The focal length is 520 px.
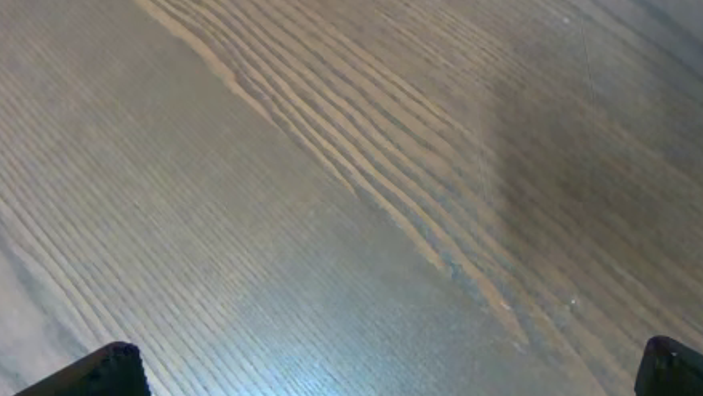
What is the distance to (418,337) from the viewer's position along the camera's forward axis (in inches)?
12.16

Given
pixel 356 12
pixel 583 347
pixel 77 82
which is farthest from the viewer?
pixel 77 82

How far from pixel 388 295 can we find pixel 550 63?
0.604 ft

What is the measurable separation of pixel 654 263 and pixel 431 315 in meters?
0.13

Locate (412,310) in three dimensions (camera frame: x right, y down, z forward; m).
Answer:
(0.037, 0.067, 0.313)

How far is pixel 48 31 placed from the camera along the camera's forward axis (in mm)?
406

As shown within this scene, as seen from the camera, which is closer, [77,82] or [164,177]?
[164,177]

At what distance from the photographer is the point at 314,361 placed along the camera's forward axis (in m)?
0.32

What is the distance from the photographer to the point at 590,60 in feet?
1.08

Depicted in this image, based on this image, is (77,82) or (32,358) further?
(77,82)

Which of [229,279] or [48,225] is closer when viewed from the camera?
[229,279]

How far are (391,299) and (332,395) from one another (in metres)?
0.07

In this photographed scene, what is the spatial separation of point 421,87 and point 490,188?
0.08 meters

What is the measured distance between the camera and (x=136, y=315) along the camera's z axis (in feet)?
1.12

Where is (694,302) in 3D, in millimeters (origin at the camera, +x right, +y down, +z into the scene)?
(196, 60, 287)

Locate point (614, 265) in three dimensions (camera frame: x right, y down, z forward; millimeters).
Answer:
(155, 40, 299)

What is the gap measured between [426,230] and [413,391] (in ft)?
0.31

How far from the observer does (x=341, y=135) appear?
1.136ft

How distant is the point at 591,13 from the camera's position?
33.7 cm

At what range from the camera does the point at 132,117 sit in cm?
37.5

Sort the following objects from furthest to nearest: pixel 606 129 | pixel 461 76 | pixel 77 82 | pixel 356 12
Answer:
pixel 77 82, pixel 356 12, pixel 461 76, pixel 606 129

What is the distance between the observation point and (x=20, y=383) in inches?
13.50

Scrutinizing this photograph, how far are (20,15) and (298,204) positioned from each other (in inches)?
10.98
